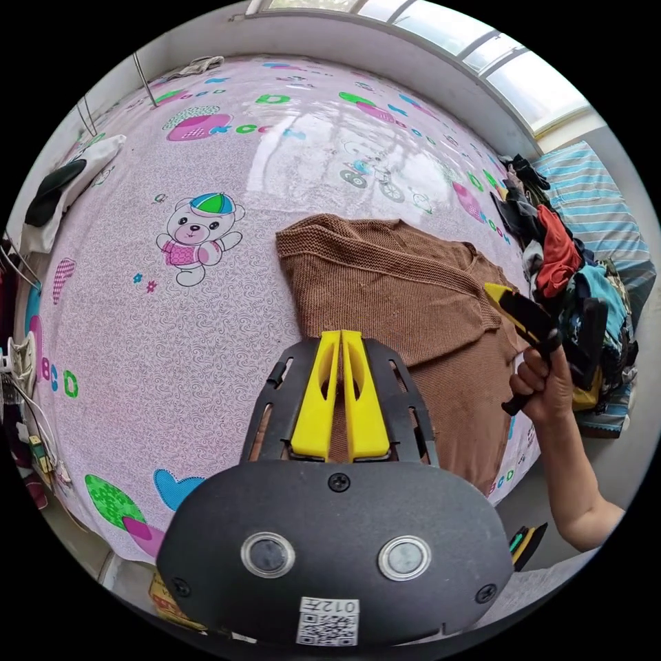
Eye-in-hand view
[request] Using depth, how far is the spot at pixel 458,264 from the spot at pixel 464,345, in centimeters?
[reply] 15.6 centimeters
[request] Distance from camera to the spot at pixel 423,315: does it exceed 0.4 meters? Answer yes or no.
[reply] no
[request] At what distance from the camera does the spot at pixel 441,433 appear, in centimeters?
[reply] 24.6 centimeters
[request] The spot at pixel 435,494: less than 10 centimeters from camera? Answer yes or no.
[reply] yes
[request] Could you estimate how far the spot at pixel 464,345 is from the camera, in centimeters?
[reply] 27.1 centimeters
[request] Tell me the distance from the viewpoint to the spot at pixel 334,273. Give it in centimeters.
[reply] 21.7 centimeters
